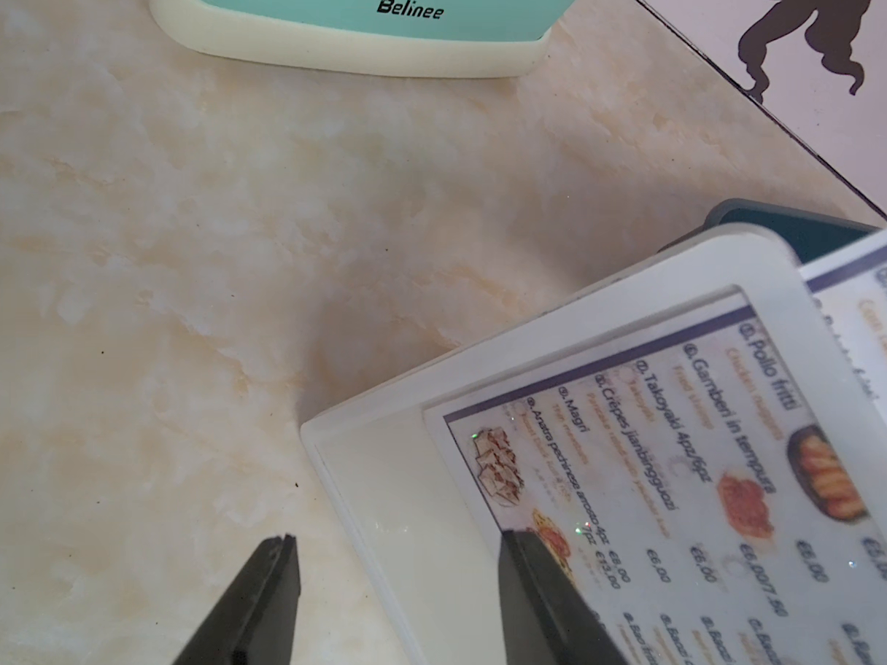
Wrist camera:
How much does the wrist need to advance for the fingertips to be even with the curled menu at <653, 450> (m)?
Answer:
The curled menu at <653, 450> is 0.036 meters ahead.
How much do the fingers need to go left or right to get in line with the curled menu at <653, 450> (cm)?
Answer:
My estimate is 6.9 centimeters right.
